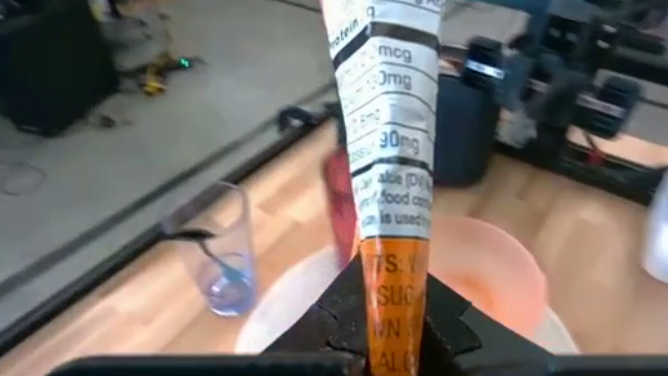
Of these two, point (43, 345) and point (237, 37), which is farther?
point (237, 37)

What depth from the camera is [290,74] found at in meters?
2.856

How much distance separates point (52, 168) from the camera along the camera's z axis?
2118mm

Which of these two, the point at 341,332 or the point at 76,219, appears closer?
the point at 341,332

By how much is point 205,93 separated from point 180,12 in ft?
5.014

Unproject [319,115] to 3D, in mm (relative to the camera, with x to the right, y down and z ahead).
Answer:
(-26, -136, 786)

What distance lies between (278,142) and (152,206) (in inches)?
53.50

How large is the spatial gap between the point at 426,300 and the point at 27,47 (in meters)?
2.647

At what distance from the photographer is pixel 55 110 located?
7.594 feet

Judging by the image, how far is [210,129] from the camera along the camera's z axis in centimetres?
235.7

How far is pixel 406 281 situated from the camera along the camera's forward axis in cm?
6.5

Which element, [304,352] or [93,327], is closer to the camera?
[304,352]

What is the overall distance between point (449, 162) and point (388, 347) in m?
0.559

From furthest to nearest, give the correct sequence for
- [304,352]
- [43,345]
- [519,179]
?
1. [519,179]
2. [43,345]
3. [304,352]

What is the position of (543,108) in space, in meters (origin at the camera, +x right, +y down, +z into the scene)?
(0.219, -0.082, 0.430)

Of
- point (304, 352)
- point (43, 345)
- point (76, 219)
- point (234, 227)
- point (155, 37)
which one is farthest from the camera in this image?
point (155, 37)

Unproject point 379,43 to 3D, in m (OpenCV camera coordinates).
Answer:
(0.007, -0.024, 0.069)

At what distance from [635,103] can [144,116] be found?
8.269ft

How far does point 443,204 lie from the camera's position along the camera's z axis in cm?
63.3

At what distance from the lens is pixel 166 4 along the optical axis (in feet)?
12.693

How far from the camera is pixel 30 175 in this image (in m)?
2.077

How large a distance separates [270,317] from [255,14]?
364.7 centimetres

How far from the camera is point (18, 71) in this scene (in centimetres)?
209.0
